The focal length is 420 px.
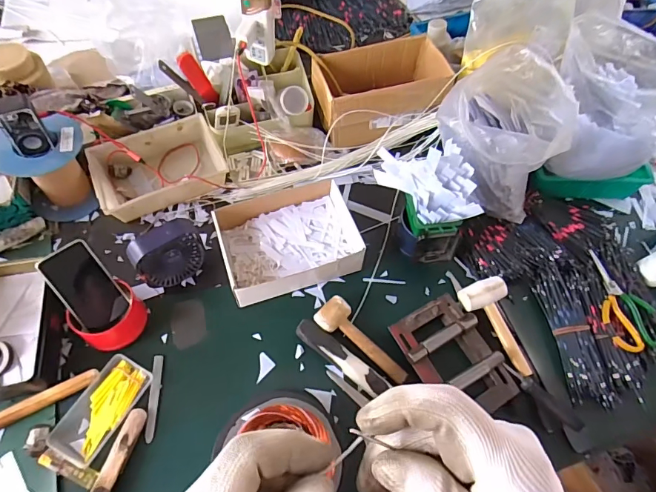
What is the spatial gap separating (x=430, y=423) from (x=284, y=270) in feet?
1.930

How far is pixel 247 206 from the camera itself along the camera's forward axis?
828mm

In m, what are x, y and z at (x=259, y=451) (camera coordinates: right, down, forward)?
(-0.032, 0.095, 0.194)

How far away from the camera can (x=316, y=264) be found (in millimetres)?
771

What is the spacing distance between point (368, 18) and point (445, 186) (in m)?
0.754

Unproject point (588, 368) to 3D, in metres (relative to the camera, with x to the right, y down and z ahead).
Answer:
(0.439, 0.207, 0.706)

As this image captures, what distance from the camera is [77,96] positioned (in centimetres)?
90.2

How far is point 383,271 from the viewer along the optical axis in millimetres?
804

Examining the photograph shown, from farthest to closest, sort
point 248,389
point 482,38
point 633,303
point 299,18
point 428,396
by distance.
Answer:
1. point 299,18
2. point 482,38
3. point 633,303
4. point 248,389
5. point 428,396

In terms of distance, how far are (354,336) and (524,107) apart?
52.5 centimetres

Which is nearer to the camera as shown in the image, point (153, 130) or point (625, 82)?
point (625, 82)

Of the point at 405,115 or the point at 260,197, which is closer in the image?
the point at 260,197

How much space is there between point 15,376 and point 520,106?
976 millimetres

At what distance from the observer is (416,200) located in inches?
28.74

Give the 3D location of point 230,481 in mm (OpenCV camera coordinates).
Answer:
(-43, 104, 184)

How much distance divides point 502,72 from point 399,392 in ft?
2.471

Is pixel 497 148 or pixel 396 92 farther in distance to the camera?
pixel 396 92

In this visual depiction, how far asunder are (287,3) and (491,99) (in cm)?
73.1

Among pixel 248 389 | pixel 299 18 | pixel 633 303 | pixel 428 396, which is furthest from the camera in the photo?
pixel 299 18

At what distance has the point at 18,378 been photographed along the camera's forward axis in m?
0.653

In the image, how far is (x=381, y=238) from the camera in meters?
0.851

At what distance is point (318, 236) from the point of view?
2.629ft

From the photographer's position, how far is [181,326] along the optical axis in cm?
73.8
